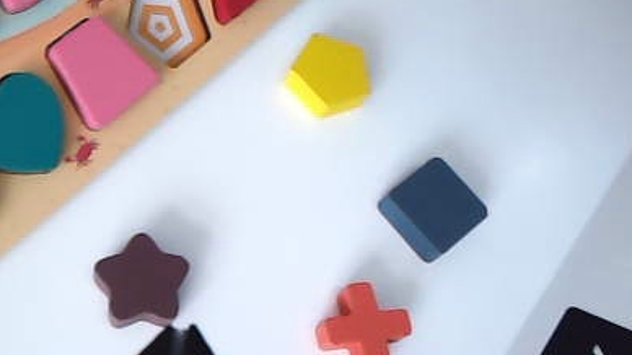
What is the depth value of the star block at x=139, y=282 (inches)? 10.5 in
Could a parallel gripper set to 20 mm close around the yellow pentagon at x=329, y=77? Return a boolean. False
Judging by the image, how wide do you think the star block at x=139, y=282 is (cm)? 3.3 cm
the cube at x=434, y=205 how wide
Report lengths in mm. 34 mm
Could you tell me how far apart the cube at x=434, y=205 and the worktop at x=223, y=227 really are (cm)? 8.4 cm
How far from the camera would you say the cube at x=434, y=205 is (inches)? 11.6 in
